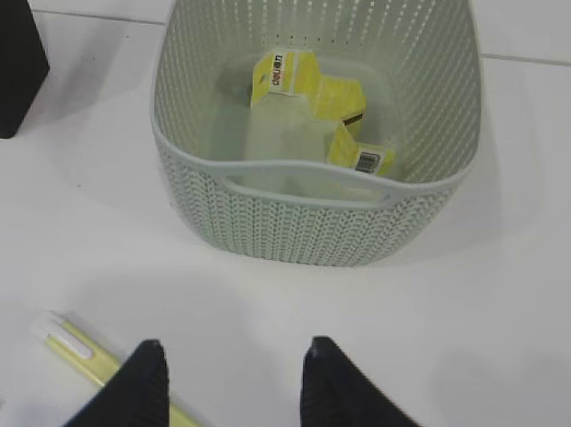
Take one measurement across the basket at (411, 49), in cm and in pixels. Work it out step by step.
Physical span ≈ 14.6 cm
Edges: (154, 133), (479, 133)
Span in the image = 479 − 154 = 325 px
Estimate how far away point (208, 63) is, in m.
0.36
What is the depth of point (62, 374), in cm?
27.0
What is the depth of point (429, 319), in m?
0.29
